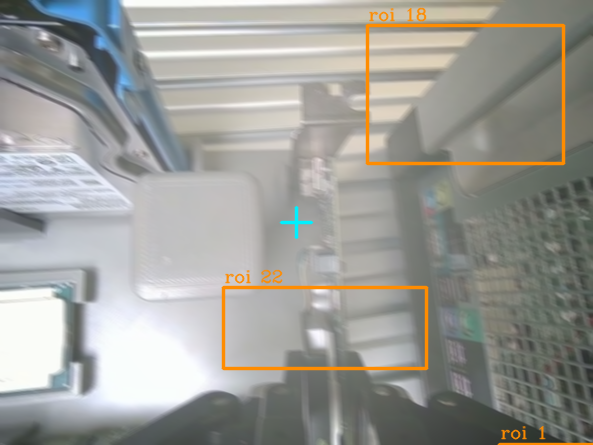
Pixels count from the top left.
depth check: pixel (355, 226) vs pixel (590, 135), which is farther Pixel (355, 226).
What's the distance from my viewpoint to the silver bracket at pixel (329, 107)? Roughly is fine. Approximately 0.10 m.
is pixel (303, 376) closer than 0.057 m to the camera Nope.
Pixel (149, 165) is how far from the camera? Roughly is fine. Approximately 0.14 m.
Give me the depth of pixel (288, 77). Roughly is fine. Approximately 0.25 m.
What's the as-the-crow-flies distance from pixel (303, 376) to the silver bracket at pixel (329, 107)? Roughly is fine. Approximately 0.08 m.
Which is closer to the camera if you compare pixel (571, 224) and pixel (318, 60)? Pixel (571, 224).
